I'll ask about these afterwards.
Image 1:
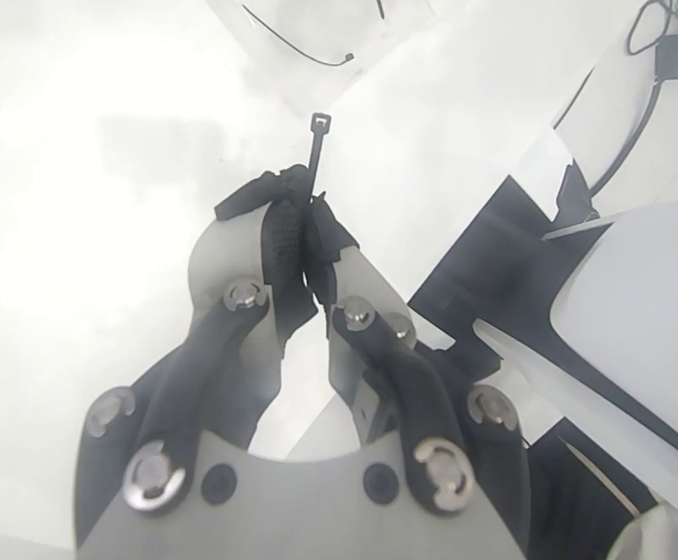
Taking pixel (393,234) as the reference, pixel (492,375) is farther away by 68.9 centimeters.
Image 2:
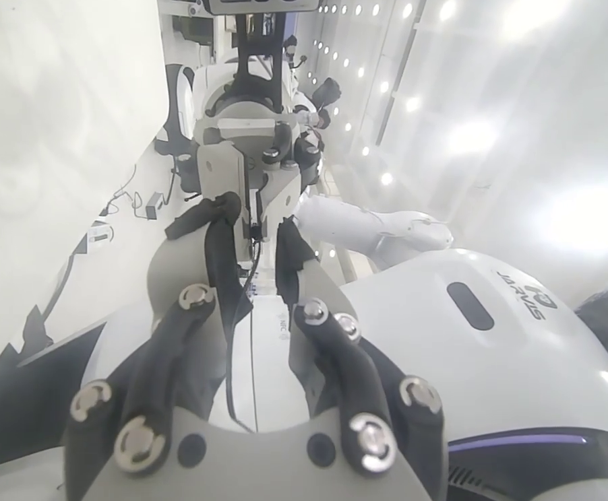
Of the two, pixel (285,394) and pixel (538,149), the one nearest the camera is pixel (285,394).
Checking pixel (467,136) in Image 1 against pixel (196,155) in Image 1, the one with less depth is pixel (196,155) in Image 1.
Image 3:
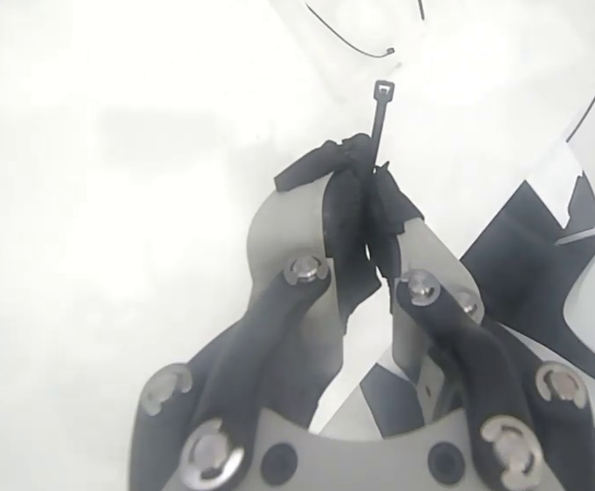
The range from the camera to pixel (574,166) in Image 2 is 328.9 centimeters.
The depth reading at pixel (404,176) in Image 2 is 517.2 centimeters.
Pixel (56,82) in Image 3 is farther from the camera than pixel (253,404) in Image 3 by 15.7 centimeters.
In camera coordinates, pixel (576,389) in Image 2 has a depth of 34.0 centimeters.
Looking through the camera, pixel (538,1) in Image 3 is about 25.7 centimeters away.
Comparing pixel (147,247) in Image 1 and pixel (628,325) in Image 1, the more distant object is pixel (628,325) in Image 1.
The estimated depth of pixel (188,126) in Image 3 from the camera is 25.1 centimeters.
